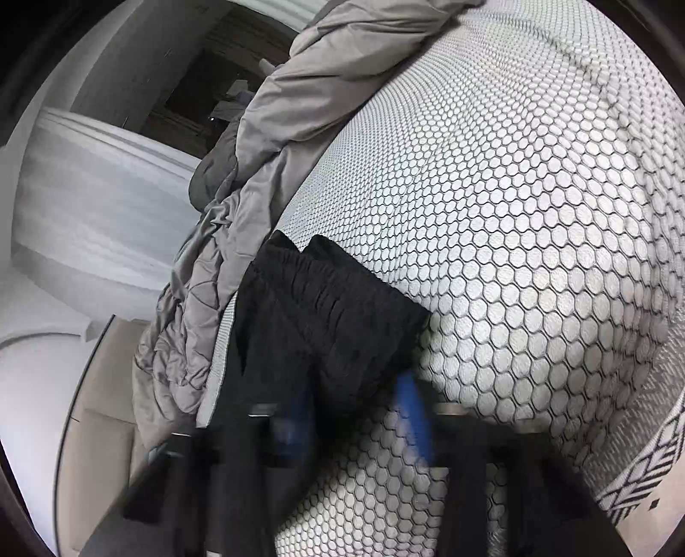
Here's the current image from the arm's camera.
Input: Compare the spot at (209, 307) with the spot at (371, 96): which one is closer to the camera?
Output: spot at (371, 96)
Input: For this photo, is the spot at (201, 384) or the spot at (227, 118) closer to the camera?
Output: spot at (201, 384)
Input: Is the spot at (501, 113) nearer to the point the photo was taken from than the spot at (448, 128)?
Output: yes
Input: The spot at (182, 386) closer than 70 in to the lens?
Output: yes
